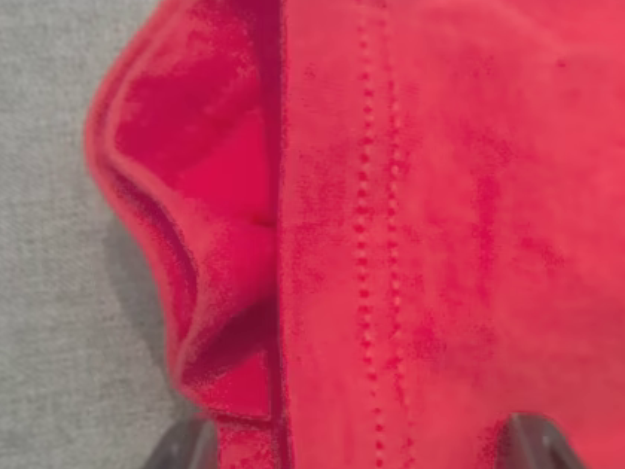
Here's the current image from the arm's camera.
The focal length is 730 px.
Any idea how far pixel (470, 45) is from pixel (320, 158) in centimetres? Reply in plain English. Close to 2.9 centimeters.
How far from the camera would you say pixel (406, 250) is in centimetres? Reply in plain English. 10.2 centimeters.
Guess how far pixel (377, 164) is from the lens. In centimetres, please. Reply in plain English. It's about 10.3 centimeters away.
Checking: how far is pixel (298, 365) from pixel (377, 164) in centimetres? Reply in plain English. Roughly 3.0 centimeters.
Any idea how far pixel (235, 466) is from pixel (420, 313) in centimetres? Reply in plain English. That's roughly 3.6 centimeters.
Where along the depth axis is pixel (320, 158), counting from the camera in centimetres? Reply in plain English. 10.2 centimeters, roughly.
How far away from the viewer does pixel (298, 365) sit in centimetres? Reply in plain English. 9.5 centimeters from the camera.
